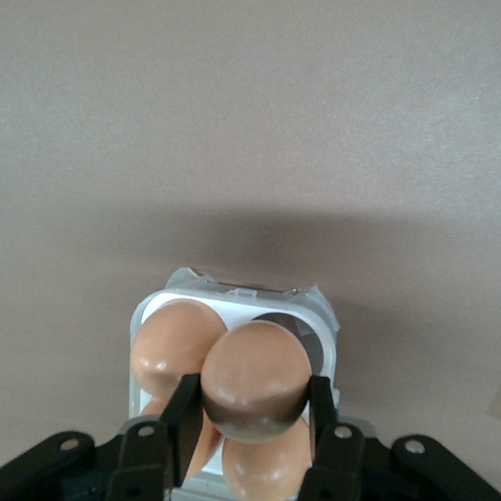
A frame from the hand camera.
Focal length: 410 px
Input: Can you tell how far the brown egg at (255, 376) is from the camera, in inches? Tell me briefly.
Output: It's about 5.6 in away.
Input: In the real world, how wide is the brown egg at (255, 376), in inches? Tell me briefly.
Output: Probably around 1.5 in.
